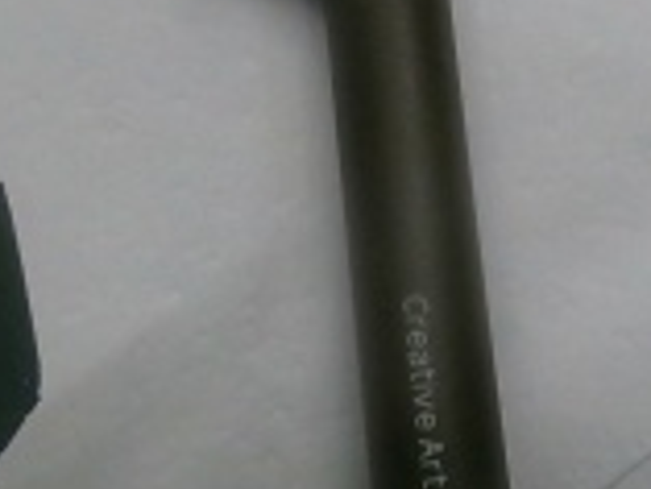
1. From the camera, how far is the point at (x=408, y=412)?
About 4.7 inches
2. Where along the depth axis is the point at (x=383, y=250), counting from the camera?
About 5.0 inches
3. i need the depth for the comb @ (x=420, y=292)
About 4.9 inches
